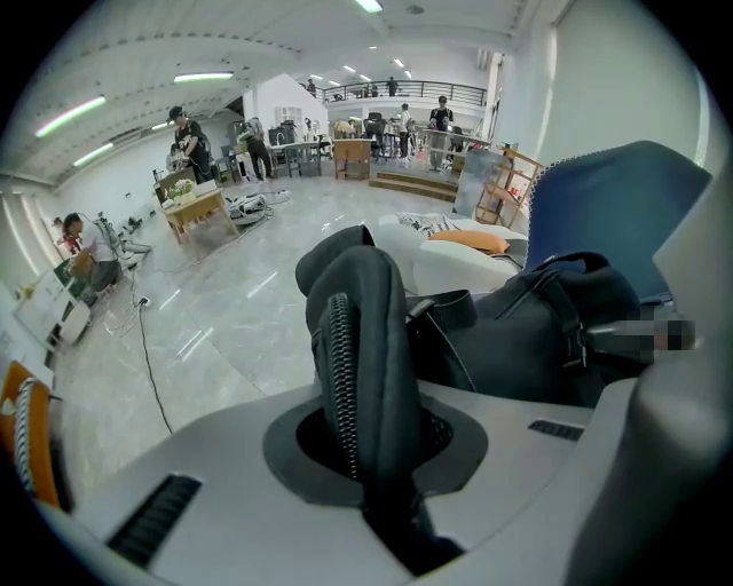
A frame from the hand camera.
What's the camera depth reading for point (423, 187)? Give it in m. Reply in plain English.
That's 2.38 m.
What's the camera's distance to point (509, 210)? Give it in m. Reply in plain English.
Somewhere near 1.31 m.
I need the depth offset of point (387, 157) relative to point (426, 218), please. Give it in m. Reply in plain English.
About 3.17 m further away.
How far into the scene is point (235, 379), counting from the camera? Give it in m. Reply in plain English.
Roughly 0.53 m from the viewpoint.
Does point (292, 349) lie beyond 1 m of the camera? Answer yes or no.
No
